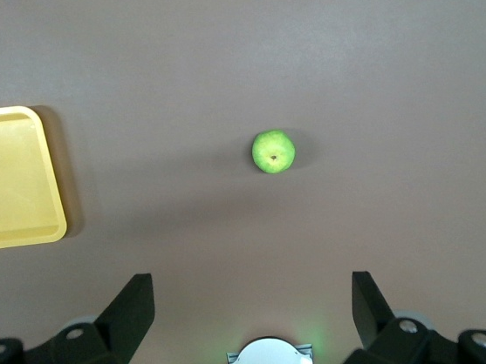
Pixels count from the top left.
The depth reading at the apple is 58 centimetres.
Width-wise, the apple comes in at 8 centimetres.
